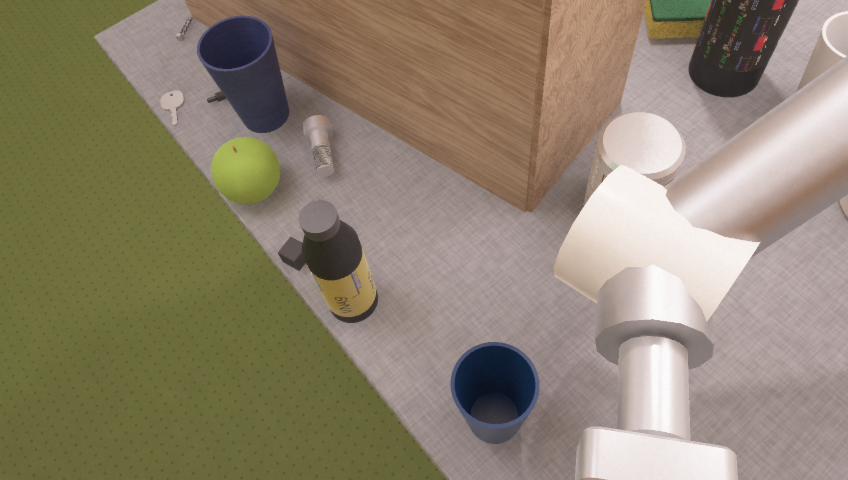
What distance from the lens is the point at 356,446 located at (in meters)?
1.51

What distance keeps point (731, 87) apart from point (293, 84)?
490 millimetres

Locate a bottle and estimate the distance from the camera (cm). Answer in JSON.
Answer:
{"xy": [337, 263], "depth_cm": 54.2}

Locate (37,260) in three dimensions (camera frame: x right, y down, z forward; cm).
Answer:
(-105.1, 5.6, 182.9)

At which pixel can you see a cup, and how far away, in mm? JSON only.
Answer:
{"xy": [252, 80], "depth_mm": 683}

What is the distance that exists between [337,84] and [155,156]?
141.5 centimetres

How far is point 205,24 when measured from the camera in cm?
86.0

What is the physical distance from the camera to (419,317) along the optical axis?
2.087 feet

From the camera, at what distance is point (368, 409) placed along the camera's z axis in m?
1.55

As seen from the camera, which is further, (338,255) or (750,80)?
(750,80)

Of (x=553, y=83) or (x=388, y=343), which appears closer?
(x=553, y=83)

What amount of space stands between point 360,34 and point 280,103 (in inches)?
5.99

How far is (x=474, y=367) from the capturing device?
540mm

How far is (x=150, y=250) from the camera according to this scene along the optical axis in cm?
181.4

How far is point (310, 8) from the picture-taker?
65.8cm

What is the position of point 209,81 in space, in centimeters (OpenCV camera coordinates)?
(-25.9, -19.1, 81.2)

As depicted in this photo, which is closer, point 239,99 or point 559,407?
point 559,407

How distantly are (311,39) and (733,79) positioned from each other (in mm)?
446

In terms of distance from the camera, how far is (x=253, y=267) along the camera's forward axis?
1760 mm
